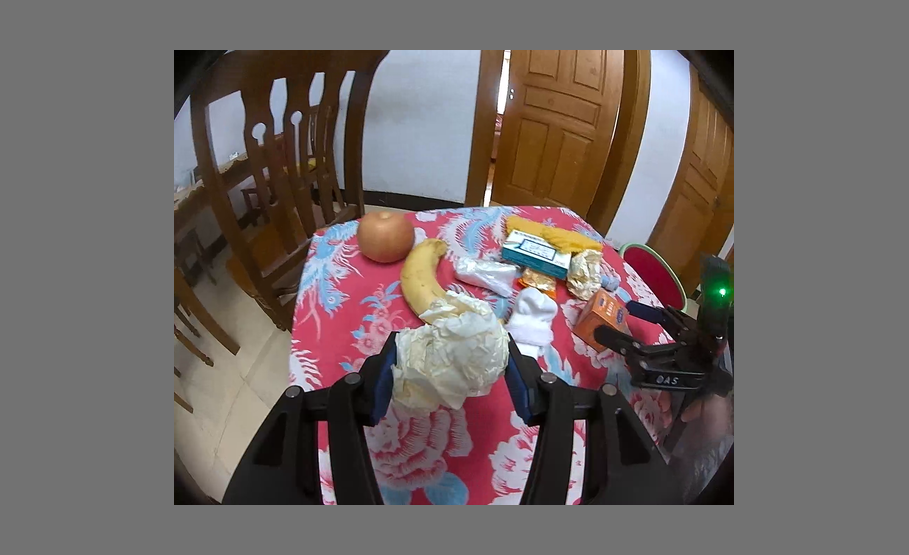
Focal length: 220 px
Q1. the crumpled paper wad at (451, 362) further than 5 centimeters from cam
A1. Yep.

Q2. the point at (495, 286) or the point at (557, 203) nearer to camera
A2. The point at (495, 286).

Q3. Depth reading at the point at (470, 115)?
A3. 93.4 centimeters.

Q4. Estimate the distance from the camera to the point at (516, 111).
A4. 111.9 centimeters.

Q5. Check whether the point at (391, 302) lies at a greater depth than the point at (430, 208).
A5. Nope.

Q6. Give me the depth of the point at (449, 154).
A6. 114.1 centimeters.

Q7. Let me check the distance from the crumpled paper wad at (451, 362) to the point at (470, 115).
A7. 127.9 centimeters.

